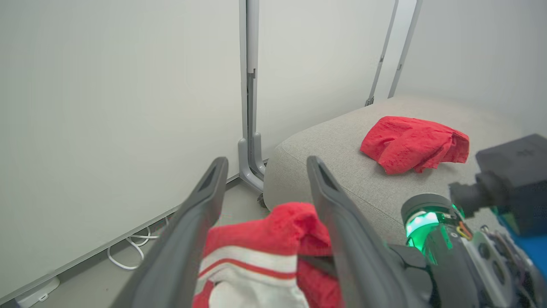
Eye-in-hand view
Prompt: From where this photo was taken, how far away is the plain red garment at x=412, y=143?
a: 431 mm
b: 832 mm
c: 223 mm
Response: a: 431 mm

Prompt: So which is further, the spot at x=169, y=231 or the spot at x=408, y=56?
a: the spot at x=169, y=231
b: the spot at x=408, y=56
Response: b: the spot at x=408, y=56

Prompt: Depth of the spot at x=163, y=72 from the viewer?
a: 351 mm
b: 535 mm
c: 151 mm
d: 230 mm
Response: b: 535 mm

Prompt: Report the depth value at the spot at x=61, y=211.
a: 483 mm
b: 289 mm
Response: a: 483 mm

Prompt: What's the range from the camera to the spot at x=81, y=190?
a: 344 mm
b: 499 mm
c: 725 mm
Response: b: 499 mm

